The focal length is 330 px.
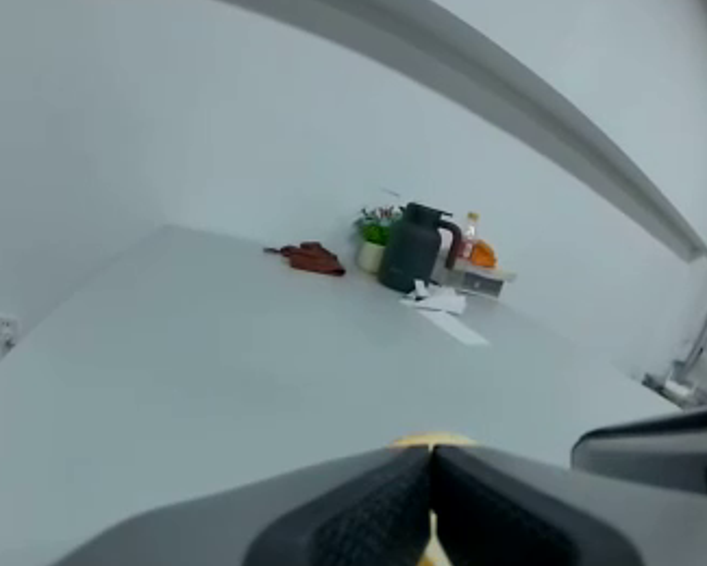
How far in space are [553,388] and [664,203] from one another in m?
1.595

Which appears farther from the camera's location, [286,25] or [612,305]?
[612,305]

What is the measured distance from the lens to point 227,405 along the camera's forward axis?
26.2 cm

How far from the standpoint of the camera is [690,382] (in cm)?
192.4

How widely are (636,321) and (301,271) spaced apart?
2.046 m

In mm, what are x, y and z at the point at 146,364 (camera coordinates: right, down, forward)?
(-190, 73, 282)

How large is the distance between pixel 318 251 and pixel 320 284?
0.183 m

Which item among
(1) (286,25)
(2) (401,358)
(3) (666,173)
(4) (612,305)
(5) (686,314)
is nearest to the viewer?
(2) (401,358)

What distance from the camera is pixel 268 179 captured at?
2.612 ft

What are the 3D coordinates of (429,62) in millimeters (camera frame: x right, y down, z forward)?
(195, -634, 814)

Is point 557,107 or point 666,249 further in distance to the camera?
point 666,249

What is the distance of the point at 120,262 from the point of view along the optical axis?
48.1cm

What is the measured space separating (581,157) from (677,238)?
1266mm

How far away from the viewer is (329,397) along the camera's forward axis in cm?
31.0

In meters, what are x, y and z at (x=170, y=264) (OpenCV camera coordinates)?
(-0.304, -0.030, 0.529)

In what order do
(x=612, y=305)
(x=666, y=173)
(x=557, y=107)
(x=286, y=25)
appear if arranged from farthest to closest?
(x=612, y=305)
(x=666, y=173)
(x=557, y=107)
(x=286, y=25)

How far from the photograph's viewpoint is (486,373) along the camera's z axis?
43.3 cm

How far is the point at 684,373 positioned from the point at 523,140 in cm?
283.3

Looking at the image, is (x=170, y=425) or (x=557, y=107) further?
(x=557, y=107)

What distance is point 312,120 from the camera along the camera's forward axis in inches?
30.79

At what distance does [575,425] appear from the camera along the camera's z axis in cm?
33.0

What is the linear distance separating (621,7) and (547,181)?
78.5cm

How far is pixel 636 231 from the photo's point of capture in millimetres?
1313
